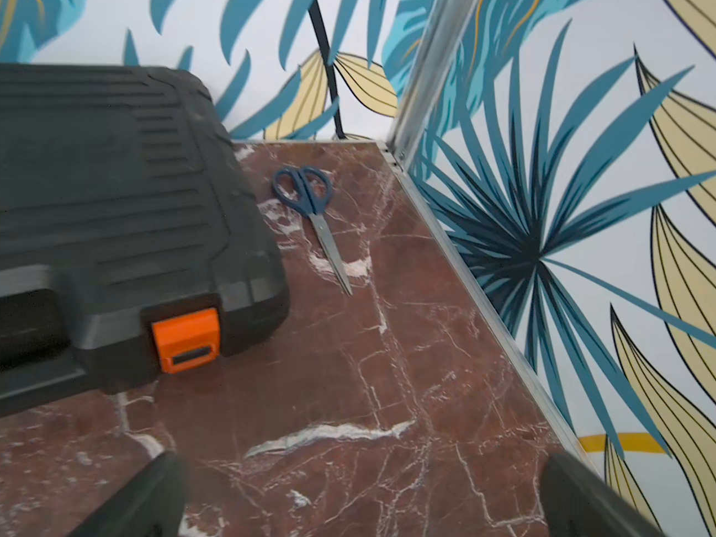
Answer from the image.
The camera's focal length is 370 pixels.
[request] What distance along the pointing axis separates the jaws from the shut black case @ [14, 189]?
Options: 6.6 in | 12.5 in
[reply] 6.6 in
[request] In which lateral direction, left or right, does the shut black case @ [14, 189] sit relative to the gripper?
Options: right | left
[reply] left
